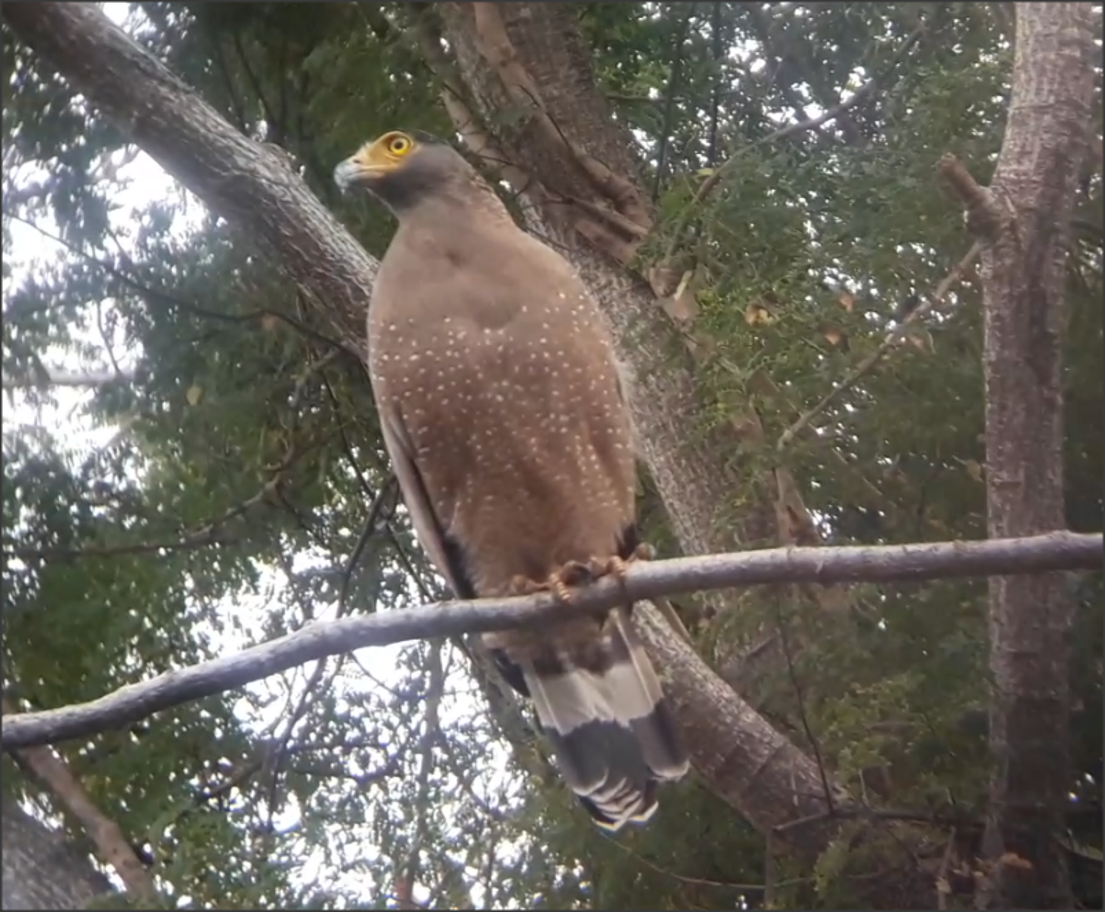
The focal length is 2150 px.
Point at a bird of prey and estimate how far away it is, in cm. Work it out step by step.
Location: (516, 456)
Endpoints: (412, 136), (637, 819)
Size in the image = √((637 - 412)² + (819 - 136)²) = 719 px
Physical size ≈ 58.0 cm
Distance from the camera = focal length · physical size / size in the image = 2150 · 58.0 / 719 = 173.4 cm
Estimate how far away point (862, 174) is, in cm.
174.4
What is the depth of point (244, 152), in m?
1.779
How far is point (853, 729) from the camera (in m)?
1.625
